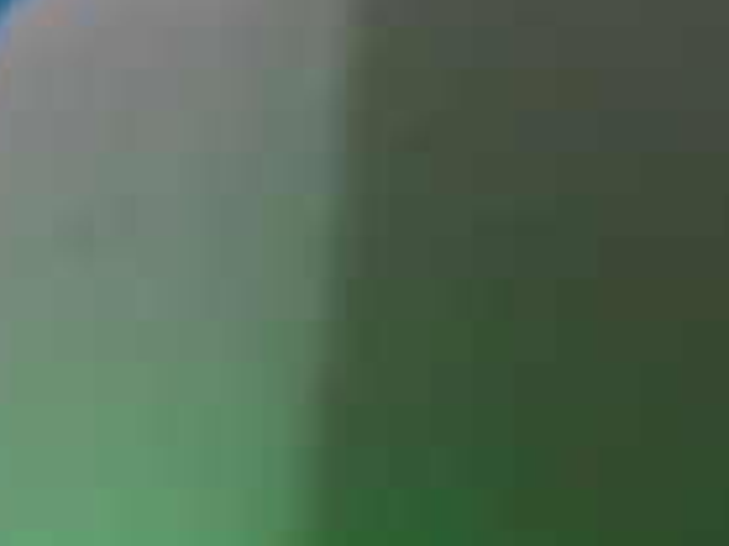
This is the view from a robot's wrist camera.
(1) Tell me the distance from the viewpoint to the spot at pixel (18, 44).
Solution: approximately 207 millimeters
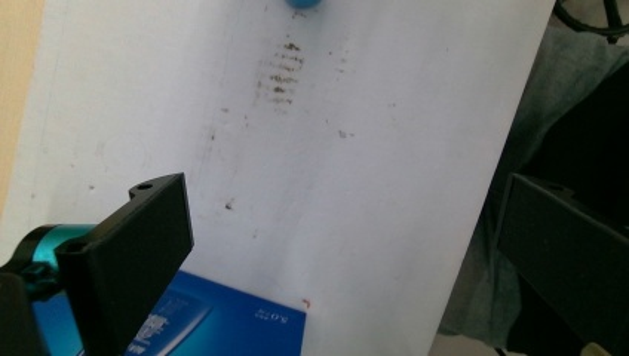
(2) Tell me the distance from the viewpoint to the spot at pixel (112, 174).
Solution: approximately 349 millimeters
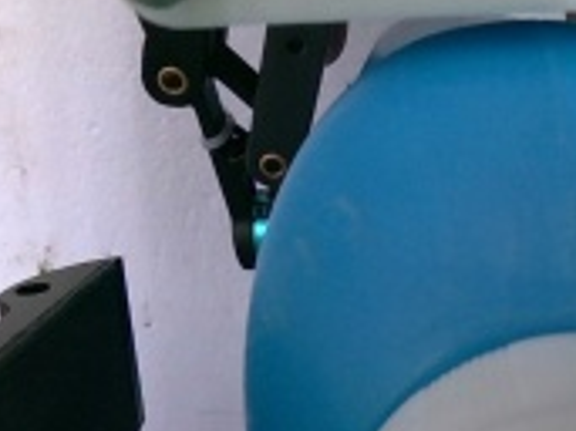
(3) Tell me the distance from the viewpoint to the spot at pixel (389, 281).
Solution: approximately 82 millimeters
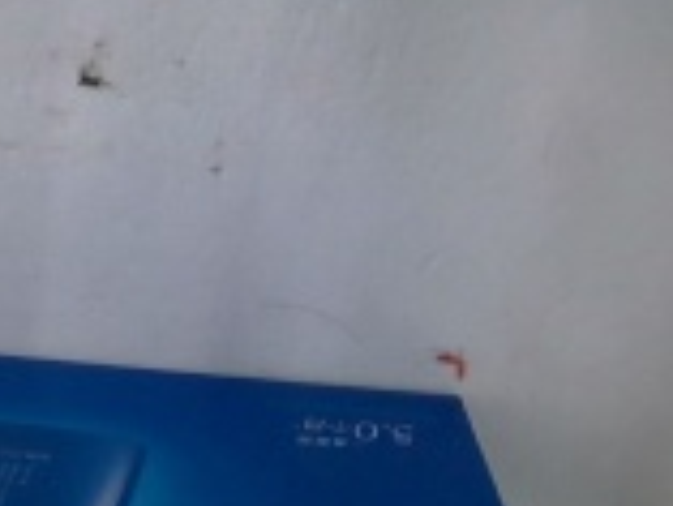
(4) Tell me the distance from the viewpoint to the spot at pixel (336, 456).
Solution: approximately 242 millimeters
